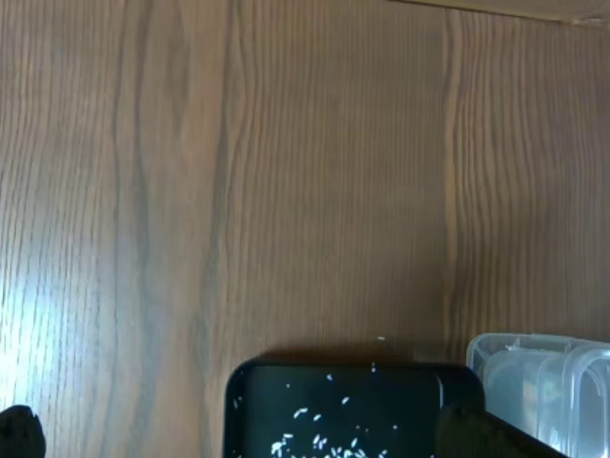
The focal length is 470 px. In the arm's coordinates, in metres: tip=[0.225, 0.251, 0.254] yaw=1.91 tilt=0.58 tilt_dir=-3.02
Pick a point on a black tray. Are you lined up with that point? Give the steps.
Black tray: at (398, 394)
Where the gripper would land: (184, 345)
Error right in the image ≈ 0.168 m
Error up in the image ≈ -0.038 m
Image right, in the arm's axes = (cos(yaw), sin(yaw)) = (cos(1.91), sin(1.91)) = (-0.333, 0.943)
Image up, in the arm's axes = (-sin(yaw), cos(yaw)) = (-0.943, -0.333)
Move = error right · image right + error up · image up = 0.168 · (-0.333, 0.943) + (-0.038) · (-0.943, -0.333) = (-0.020, 0.171) m
Goal = tip + move = (0.225, 0.251) + (-0.020, 0.171) = (0.205, 0.422) m
Length of the move = √((-0.020)² + 0.171²) = 0.172 m
Lined up (within 0.02 m)? 0.172 ≥ 0.02, so no
